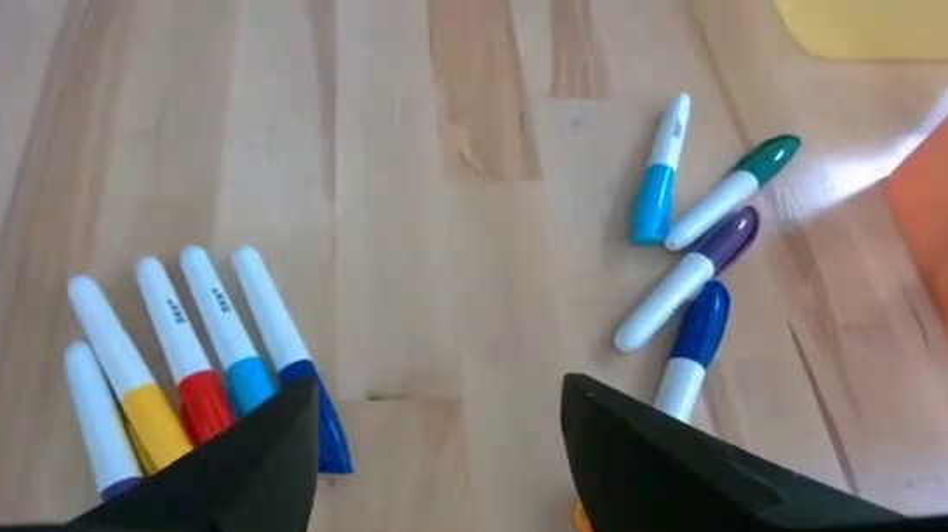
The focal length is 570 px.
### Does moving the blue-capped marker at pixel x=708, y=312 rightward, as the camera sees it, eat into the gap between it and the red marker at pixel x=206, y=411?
no

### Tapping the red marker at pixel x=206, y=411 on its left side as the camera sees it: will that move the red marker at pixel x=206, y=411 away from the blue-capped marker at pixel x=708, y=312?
no

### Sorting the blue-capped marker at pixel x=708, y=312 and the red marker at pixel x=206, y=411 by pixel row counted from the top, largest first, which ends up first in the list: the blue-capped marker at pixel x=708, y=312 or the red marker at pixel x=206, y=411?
the red marker

